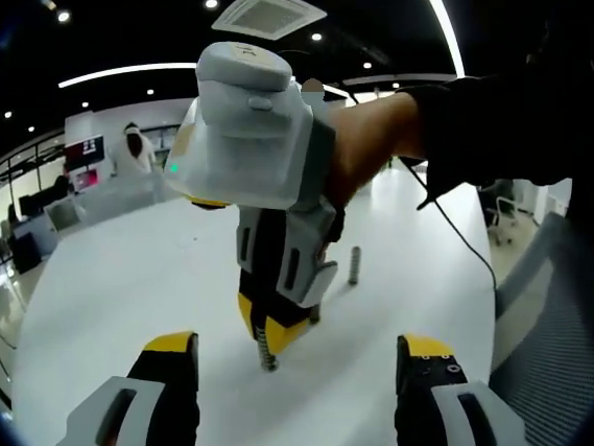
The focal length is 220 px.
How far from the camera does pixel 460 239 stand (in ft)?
1.396

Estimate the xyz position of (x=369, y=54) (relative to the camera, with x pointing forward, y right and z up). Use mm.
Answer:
(3305, 1387, 3384)

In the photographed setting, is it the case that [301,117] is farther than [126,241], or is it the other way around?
[126,241]

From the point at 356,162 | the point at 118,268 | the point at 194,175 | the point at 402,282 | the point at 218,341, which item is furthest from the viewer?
the point at 118,268

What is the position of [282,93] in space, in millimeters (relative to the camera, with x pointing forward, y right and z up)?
(80, -6, 53)

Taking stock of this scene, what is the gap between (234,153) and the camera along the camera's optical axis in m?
0.080

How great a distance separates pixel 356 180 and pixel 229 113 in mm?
83

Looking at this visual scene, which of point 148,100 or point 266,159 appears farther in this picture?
point 148,100

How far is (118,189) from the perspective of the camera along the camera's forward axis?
32.80 inches

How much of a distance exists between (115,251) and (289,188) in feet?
1.910

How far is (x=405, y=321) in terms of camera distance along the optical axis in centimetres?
22.5

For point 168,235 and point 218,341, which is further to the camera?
point 168,235

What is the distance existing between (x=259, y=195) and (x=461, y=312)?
295mm

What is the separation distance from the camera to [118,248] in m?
0.448

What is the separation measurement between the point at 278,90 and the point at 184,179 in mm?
51

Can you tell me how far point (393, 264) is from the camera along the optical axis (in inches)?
13.78

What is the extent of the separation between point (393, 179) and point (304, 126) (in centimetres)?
134.7

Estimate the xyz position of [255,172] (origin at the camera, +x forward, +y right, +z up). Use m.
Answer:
(0.086, -0.017, 0.020)

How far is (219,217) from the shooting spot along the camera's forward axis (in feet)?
2.102

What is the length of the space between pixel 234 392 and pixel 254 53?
240mm

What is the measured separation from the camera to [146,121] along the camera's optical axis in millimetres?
3519

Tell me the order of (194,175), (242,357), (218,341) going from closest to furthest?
(194,175), (242,357), (218,341)

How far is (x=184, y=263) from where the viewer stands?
38.2cm
